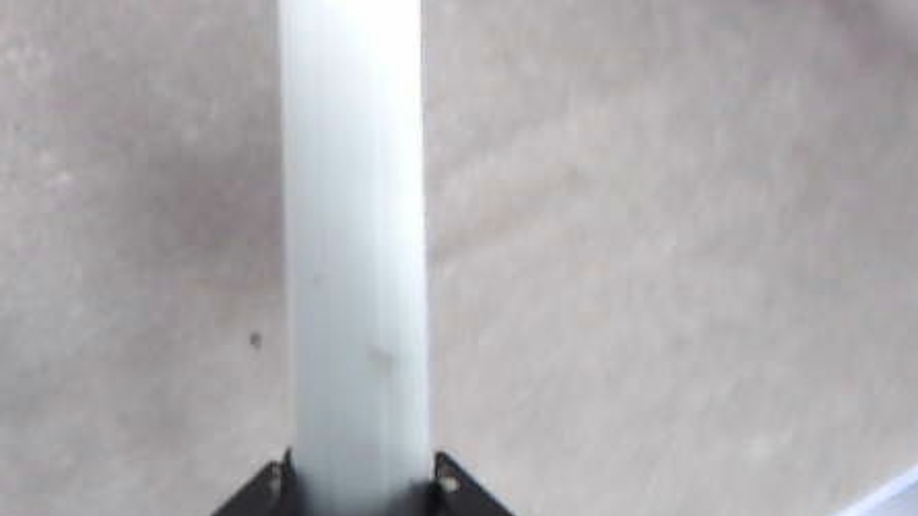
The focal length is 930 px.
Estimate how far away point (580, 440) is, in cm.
33.0
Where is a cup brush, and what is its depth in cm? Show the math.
Position in the image: (349, 174)
Edges: (287, 296), (425, 293)
Size in the image = √((425 - 287)² + (296 - 293)²) = 138 px
Real size ≈ 1.7 cm
Depth = focal length × real size / size in the image = 930 × 1.7 / 138 = 11.5 cm
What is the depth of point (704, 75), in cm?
37.1
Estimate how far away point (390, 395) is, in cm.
11.3
